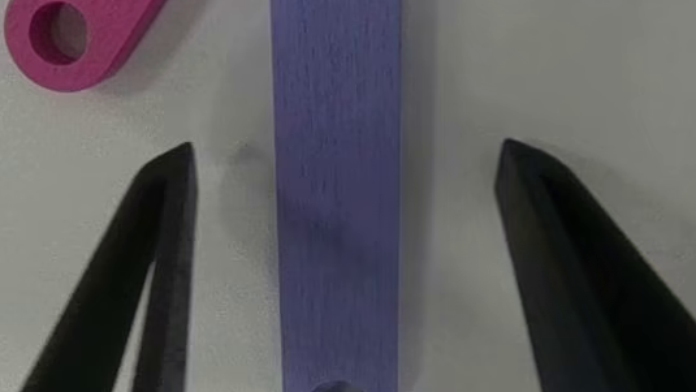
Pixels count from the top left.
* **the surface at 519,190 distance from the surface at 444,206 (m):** 0.018
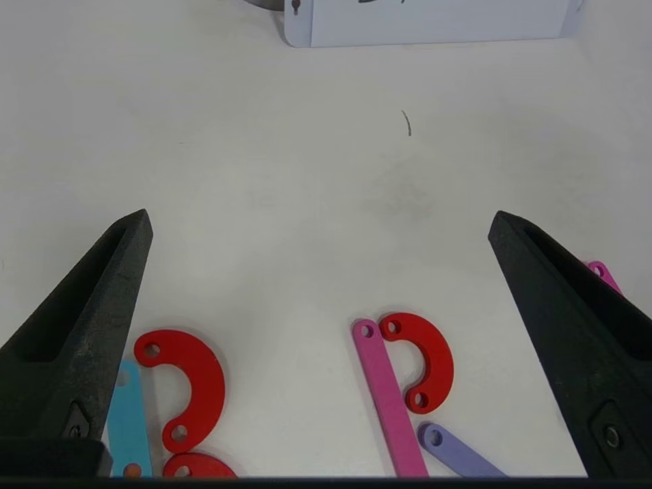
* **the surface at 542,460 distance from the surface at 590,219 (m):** 0.217
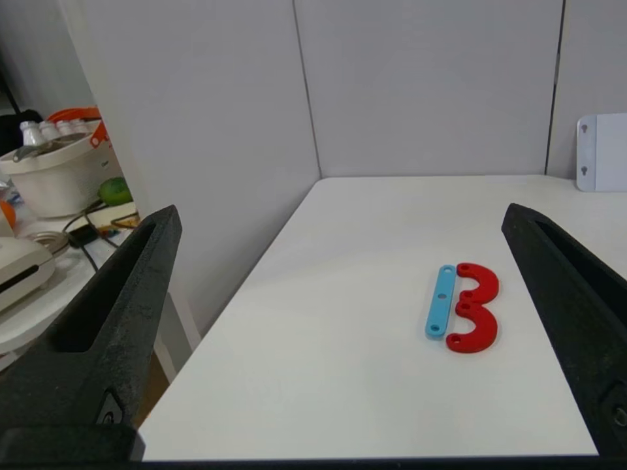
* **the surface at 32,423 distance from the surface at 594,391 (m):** 0.101
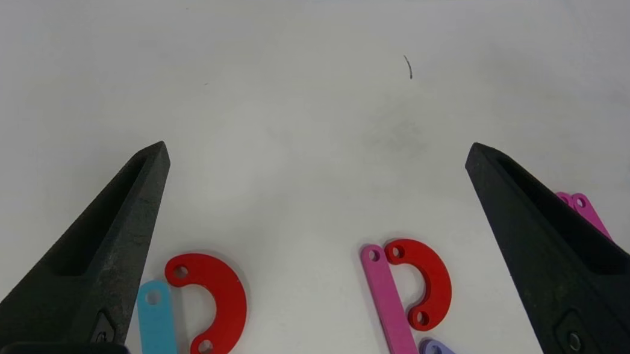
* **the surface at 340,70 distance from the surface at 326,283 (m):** 0.191
